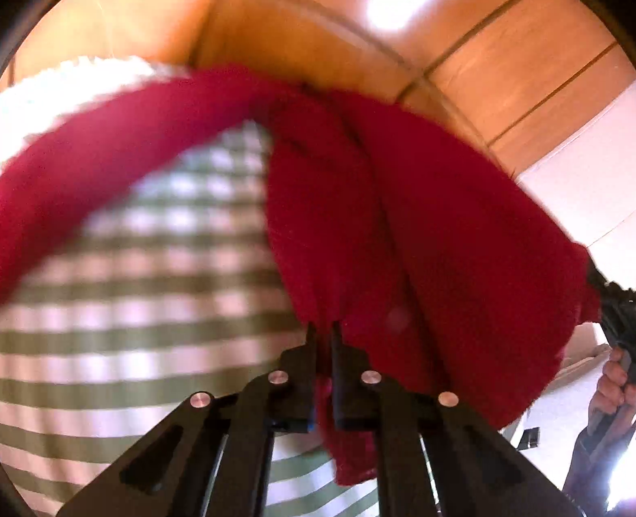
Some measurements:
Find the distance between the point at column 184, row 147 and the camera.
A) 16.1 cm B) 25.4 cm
A) 16.1 cm
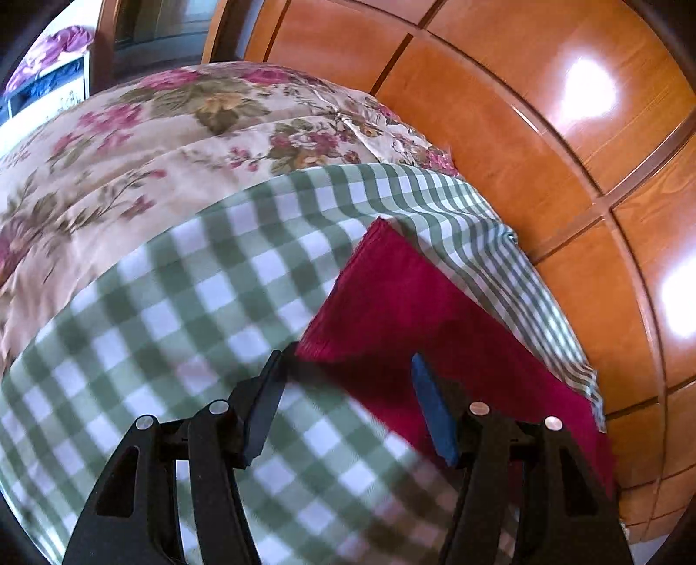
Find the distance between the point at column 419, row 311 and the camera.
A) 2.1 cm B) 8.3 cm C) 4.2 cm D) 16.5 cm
D) 16.5 cm
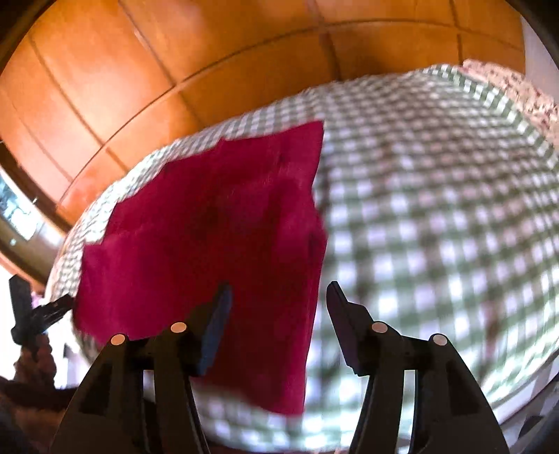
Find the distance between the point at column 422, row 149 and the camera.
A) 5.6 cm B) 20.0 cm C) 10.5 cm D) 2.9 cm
B) 20.0 cm
